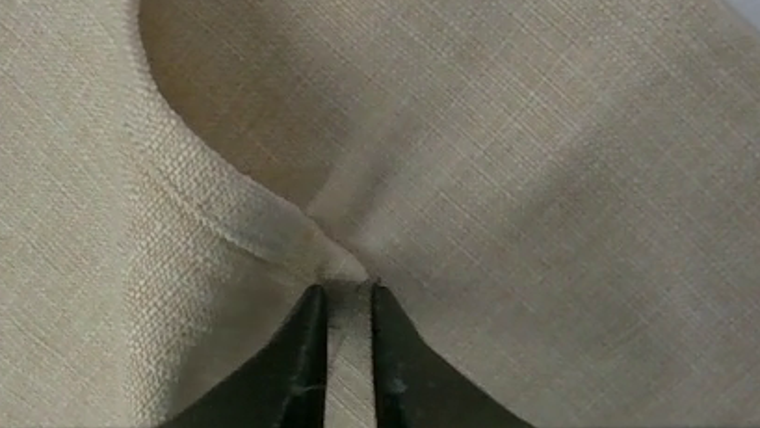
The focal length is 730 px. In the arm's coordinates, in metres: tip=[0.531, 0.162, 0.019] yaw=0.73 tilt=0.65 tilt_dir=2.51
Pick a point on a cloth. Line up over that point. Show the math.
Cloth: pixel (155, 43)
Spot straight below the gripper: (346, 299)
Gap right in the image ≈ -0.039 m
Gap up in the image ≈ 0.051 m
Image right, in the arm's axes = (cos(yaw), sin(yaw)) = (cos(0.73), sin(0.73)) = (0.745, 0.667)
Image up, in the arm's axes = (-sin(yaw), cos(yaw)) = (-0.667, 0.745)
Move = gap right × image right + gap up × image up = -0.039 × (0.745, 0.667) + 0.051 × (-0.667, 0.745) = (-0.063, 0.012) m
Target = tip + move = (0.531, 0.162) + (-0.063, 0.012) = (0.468, 0.174) m
Length of the move = √((-0.063)² + 0.012²) = 0.064 m
Lined up before moving (within 0.02 m)? 0.064 ≥ 0.02, so no
